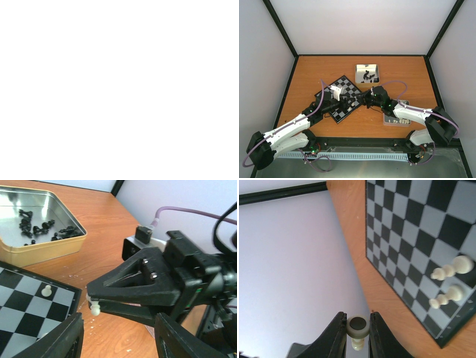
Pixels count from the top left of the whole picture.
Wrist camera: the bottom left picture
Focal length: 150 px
the pawn at 46,290 depth (from camera) (mm)	255
direct distance pixel 50,226–pixel 192,204 (mm)	579
greater camera distance (pixel 50,226, pixel 155,198)	pixel 155,198
pixel 212,250 / the pawn at 46,290 distance (mm)	655
pixel 62,214 depth (from camera) (mm)	405
pixel 10,293 vs pixel 212,250 nearer camera	pixel 10,293
Euclidean distance pixel 12,232 to pixel 155,198 (mm)	633
Euclidean distance pixel 10,293 to pixel 62,214 (mm)	260
